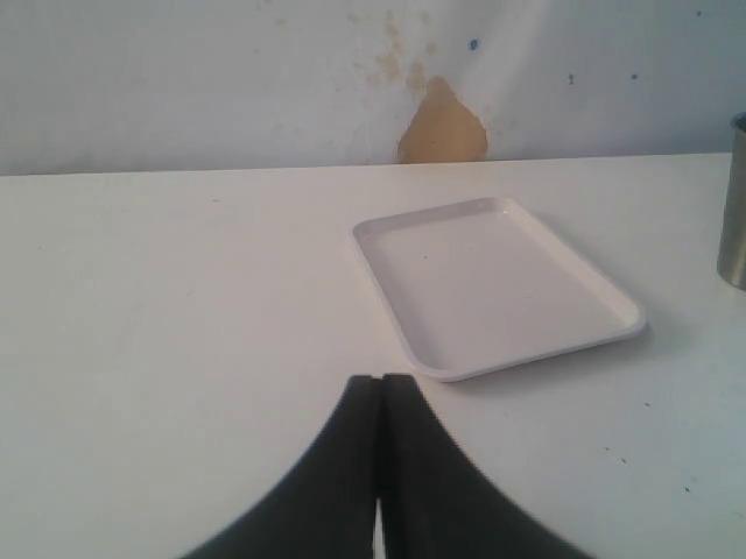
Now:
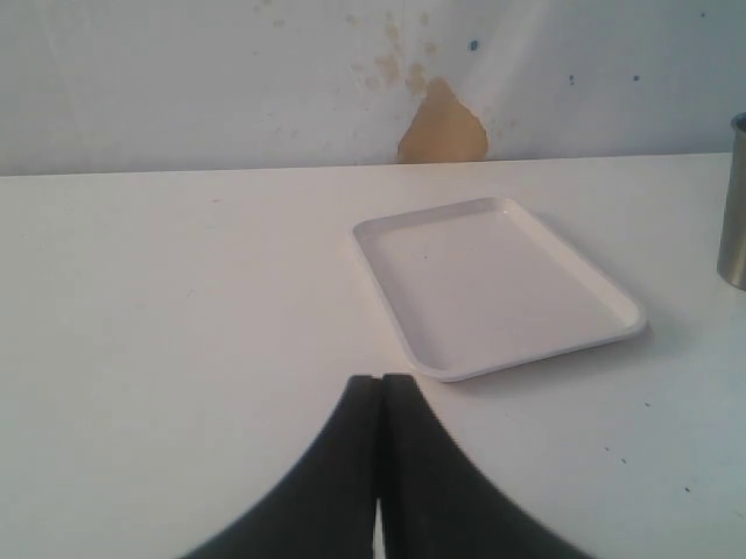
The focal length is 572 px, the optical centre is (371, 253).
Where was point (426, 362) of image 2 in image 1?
[425, 362]
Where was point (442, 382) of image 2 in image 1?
[442, 382]
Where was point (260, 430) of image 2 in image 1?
[260, 429]
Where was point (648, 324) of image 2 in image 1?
[648, 324]
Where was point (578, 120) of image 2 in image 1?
[578, 120]
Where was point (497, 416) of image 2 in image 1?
[497, 416]
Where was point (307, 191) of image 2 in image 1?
[306, 190]
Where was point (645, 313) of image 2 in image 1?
[645, 313]
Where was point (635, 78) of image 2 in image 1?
[633, 77]
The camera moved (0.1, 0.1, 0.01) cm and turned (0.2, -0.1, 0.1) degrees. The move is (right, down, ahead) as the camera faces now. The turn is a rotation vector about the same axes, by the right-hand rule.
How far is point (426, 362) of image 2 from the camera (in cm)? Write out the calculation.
Match in image 1: (425, 362)
Lens distortion: small
With the camera's turn undone = (425, 362) rotated by (-0.2, 0.1, -0.1) degrees = (426, 364)
Shift in y = 364 − 362 = 2 px, too small to triangulate
Depth by eye ≈ 41.1 cm
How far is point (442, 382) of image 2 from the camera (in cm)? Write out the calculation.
Match in image 1: (442, 382)
Lens distortion: small
With the camera's turn undone = (442, 382) rotated by (-0.2, 0.1, -0.1) degrees = (443, 384)
Shift in y = 384 − 382 = 2 px, too small to triangulate
Depth by eye ≈ 39.4 cm
